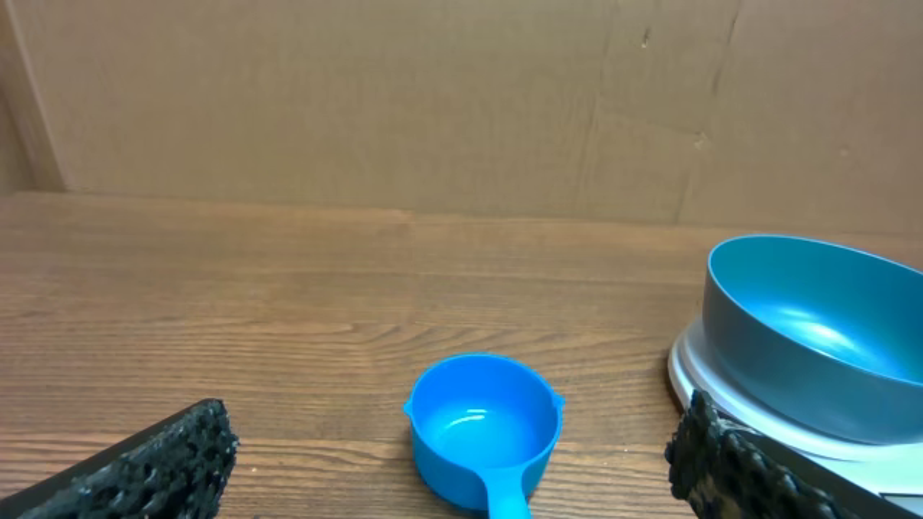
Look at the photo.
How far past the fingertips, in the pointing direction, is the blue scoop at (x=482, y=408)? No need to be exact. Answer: Along where the gripper points, the separation between its tips and the blue scoop at (x=482, y=408) is 167 mm.
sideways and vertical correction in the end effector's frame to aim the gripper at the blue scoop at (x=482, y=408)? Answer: To line the gripper up with the blue scoop at (x=482, y=408) in its own frame, it should move 13 mm right and 154 mm down.
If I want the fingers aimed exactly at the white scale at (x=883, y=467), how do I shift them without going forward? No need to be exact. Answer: The planar move that aligns the end effector with the white scale at (x=883, y=467) is 252 mm right and 162 mm down.
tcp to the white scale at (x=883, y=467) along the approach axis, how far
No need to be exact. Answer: Along where the gripper points, the separation between its tips and the white scale at (x=883, y=467) is 125 mm.
